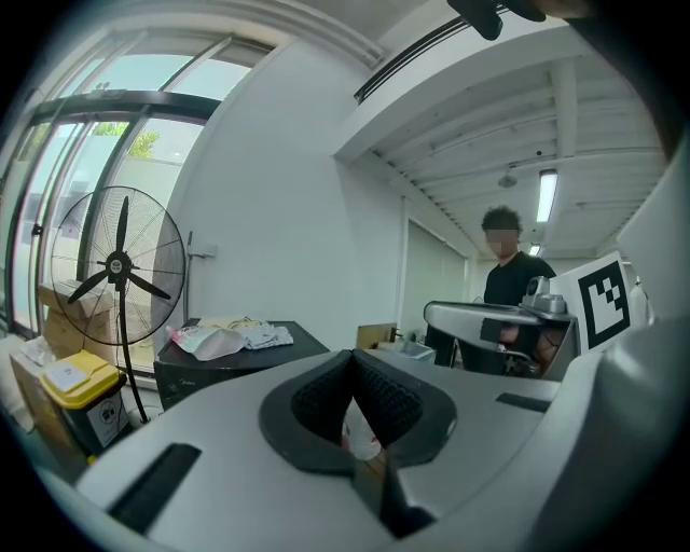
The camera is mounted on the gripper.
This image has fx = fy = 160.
Distance, the surface at (x=229, y=372) to the surface at (x=208, y=240), in centimeters?

89.4cm.

Roughly how far is the surface at (x=456, y=194) from the surface at (x=235, y=348) in the actual scene, in centimeters?

314.5cm.

How far is the surface at (x=208, y=240) from me, looking through this camera, in centimeters?

84.8cm.

Depth reading at the surface at (x=229, y=372), in centimeters?

34.5cm.

In this picture, how far from the camera is the surface at (x=251, y=347), in centimeters?

48.8cm.

How far would I have to move to get from the surface at (x=334, y=307) to the surface at (x=328, y=187) in a straight line, in centimeters?

111.0cm.

Is it the surface at (x=235, y=348) or the surface at (x=328, y=187) that's farther from the camera?

The surface at (x=328, y=187).

In this picture, how far from the camera is the surface at (x=334, y=307), in centimeters?

145.4cm.

